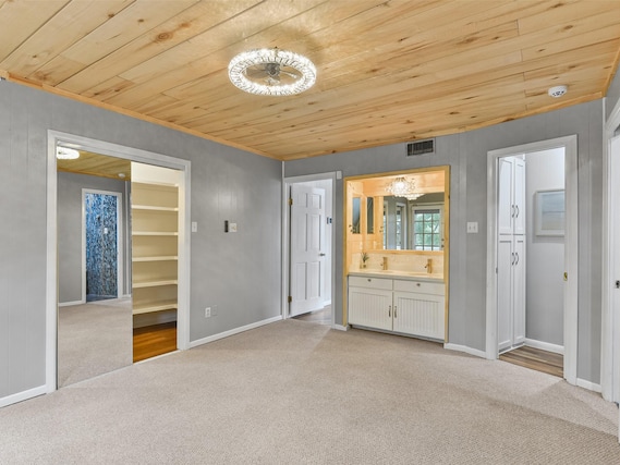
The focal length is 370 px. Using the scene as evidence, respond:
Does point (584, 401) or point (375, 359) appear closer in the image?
point (584, 401)

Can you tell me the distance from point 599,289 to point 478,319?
3.61ft

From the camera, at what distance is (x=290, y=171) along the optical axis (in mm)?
5278

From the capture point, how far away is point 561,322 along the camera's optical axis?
158 inches

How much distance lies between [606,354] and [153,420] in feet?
10.7

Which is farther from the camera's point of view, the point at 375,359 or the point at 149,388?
the point at 375,359

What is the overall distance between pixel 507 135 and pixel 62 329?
4293mm

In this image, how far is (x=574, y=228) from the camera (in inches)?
122

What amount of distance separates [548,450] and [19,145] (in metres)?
3.94

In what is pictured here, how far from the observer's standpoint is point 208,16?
6.14ft

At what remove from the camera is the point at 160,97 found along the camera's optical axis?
9.76ft

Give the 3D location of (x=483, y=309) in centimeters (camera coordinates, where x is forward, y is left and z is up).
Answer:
(377, -173, -77)

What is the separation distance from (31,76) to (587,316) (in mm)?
4598

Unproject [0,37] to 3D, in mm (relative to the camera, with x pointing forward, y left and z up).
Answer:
(2068, 1789, 1127)

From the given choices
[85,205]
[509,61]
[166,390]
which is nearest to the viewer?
[509,61]

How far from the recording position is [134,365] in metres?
3.37

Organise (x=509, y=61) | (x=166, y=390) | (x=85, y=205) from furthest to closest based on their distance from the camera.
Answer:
(x=85, y=205) > (x=166, y=390) > (x=509, y=61)

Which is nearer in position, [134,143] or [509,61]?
[509,61]

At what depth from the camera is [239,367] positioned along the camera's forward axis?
334cm

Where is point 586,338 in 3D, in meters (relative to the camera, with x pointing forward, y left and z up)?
(3.04, -2.21, -0.84)

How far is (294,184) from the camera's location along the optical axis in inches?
213

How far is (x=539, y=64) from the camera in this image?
2449 mm

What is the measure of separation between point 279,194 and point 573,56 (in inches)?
143
